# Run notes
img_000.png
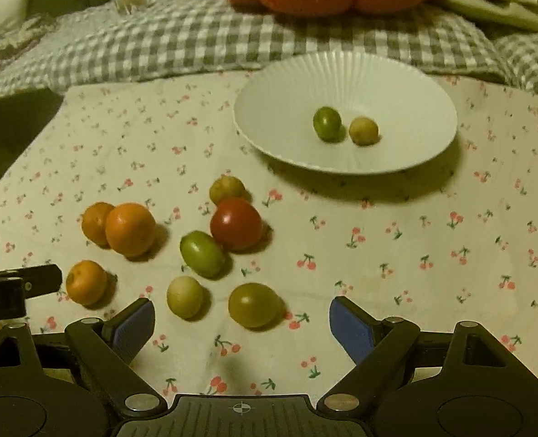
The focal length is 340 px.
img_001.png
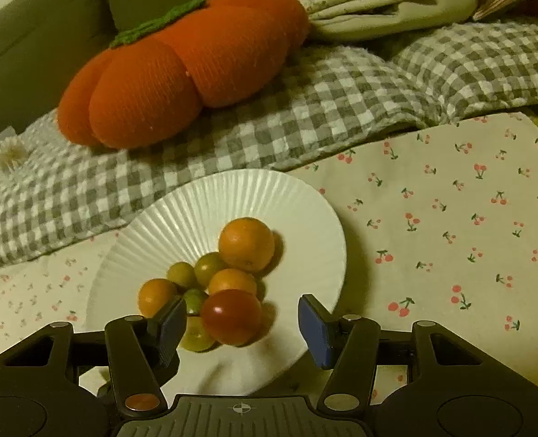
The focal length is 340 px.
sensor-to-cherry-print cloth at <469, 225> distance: 23.8 centimeters
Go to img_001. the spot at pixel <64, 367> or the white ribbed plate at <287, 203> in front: the spot at pixel <64, 367>
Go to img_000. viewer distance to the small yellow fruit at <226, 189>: 26.7 centimeters
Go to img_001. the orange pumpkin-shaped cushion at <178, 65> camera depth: 31.1 centimeters
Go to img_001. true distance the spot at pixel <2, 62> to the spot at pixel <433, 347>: 116.3 centimeters
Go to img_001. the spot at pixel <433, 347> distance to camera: 7.8 centimeters
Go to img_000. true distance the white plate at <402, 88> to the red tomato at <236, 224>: 23.5 centimeters
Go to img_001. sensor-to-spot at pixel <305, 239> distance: 24.9 centimeters
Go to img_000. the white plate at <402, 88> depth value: 32.6 centimeters
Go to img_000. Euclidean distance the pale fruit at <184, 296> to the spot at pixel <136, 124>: 26.9 centimeters
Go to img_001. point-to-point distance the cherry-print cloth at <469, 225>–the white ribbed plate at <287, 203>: 15.0 centimeters
